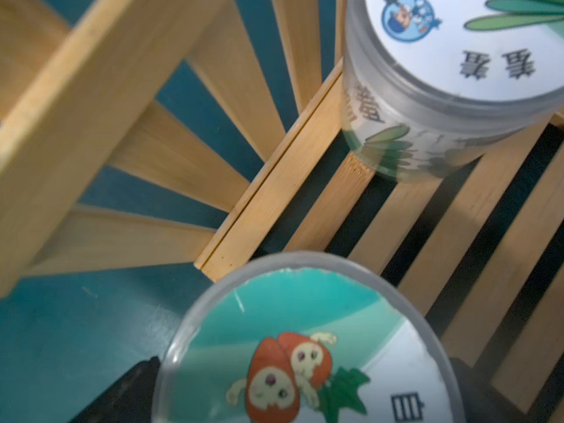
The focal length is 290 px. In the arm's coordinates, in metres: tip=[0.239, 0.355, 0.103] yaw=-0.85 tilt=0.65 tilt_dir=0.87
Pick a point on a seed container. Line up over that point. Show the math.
Seed container: pixel (309, 374)
Spot straight below the gripper: (295, 380)
Gap right in the picture ~ 0.005 m
Gap up in the picture ~ 0.009 m
Picture right, in the arm's axes = (cos(yaw), sin(yaw)) = (cos(-0.85), sin(-0.85)) = (0.660, -0.751)
Picture up, in the arm's axes = (-sin(yaw), cos(yaw)) = (0.751, 0.660)
Move = gap right * picture right + gap up * picture up = 0.005 * (0.660, -0.751) + 0.009 * (0.751, 0.660) = (0.010, 0.002) m
Goal = tip + move = (0.239, 0.355) + (0.010, 0.002) = (0.249, 0.357) m
Length of the move = sqrt(0.010**2 + 0.002**2) = 0.010 m
Already lined up (within 0.02 m)? 0.010 < 0.02, so yes
